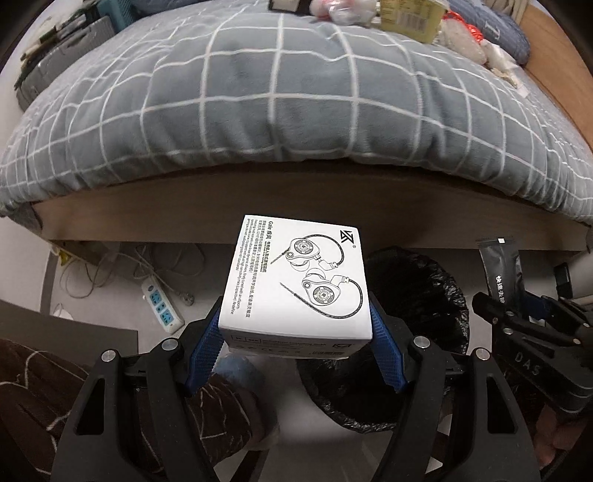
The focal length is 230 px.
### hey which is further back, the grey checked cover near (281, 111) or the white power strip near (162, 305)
From the camera's viewpoint, the farther of the grey checked cover near (281, 111) and the white power strip near (162, 305) is the white power strip.

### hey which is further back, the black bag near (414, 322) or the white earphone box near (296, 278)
From the camera's viewpoint, the farther of the black bag near (414, 322) and the white earphone box near (296, 278) is the black bag.

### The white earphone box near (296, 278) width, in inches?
The real width of the white earphone box near (296, 278) is roughly 2.7 inches.

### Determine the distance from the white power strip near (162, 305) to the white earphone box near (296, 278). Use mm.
A straight line from the white power strip near (162, 305) to the white earphone box near (296, 278) would be 565 millimetres long.

